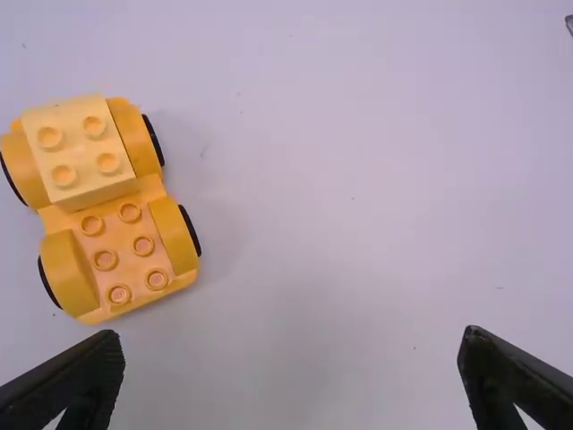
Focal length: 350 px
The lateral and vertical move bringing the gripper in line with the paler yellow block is 3.2 in left and 1.5 in up.
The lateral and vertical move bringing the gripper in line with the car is 3.1 in left and 0.3 in up.
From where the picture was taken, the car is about 5.9 in away.
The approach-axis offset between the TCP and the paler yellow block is 2.5 in.
